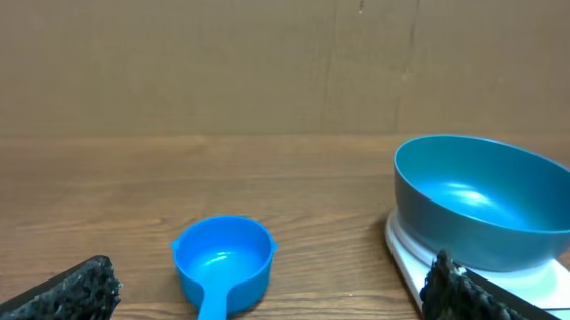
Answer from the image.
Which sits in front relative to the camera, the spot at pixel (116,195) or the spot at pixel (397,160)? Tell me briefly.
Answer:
The spot at pixel (397,160) is closest.
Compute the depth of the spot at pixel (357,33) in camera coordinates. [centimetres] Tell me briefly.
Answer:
Approximately 57.3 cm.
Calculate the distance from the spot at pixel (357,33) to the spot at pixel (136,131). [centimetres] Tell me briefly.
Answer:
Looks like 43.6 cm.
